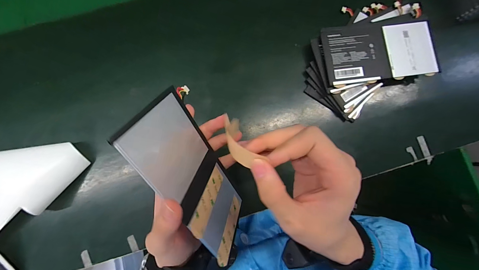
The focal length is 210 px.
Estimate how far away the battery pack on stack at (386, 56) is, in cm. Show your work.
Edges: (324, 57), (433, 44)
Actual size ≈ 16.6 cm
Size in pixels = √((433 - 324)² + (57 - 44)²) = 110 px
Depth = focal length · actual size / size in pixels = 210 · 16.6 / 110 = 31.7 cm
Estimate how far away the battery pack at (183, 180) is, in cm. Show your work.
Edges: (113, 133), (228, 261)
Actual size ≈ 17.3 cm
Size in pixels = √((228 - 113)² + (261 - 133)²) = 172 px
Depth = focal length · actual size / size in pixels = 210 · 17.3 / 172 = 21.1 cm
